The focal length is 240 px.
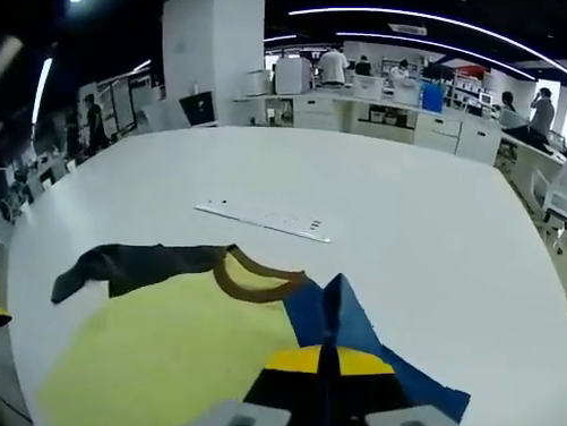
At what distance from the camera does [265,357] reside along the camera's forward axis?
0.209m

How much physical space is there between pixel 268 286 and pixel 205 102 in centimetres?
265.6

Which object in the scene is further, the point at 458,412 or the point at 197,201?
the point at 197,201

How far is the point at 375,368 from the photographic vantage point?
0.076 metres

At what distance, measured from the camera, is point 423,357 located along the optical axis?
0.601ft

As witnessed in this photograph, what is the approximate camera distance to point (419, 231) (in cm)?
35.4

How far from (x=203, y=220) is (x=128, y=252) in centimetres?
16.1

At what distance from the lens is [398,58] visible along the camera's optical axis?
188.79 inches

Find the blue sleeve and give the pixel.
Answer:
[333,309]

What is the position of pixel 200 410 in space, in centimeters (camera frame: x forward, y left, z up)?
(16.3, 9.1, -18.5)

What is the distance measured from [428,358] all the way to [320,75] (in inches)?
176.05

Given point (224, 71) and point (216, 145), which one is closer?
point (216, 145)

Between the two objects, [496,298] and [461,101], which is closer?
[496,298]

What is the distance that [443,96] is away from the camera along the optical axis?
1.581 m

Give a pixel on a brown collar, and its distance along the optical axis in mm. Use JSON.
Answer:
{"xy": [251, 275], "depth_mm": 306}

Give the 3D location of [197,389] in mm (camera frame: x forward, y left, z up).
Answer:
(182, 96, -172)

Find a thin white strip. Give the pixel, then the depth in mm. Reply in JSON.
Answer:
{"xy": [265, 220], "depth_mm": 416}

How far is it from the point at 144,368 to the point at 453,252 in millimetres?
464

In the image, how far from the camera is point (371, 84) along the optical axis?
1.793 metres

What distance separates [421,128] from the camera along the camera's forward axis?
1.700 m
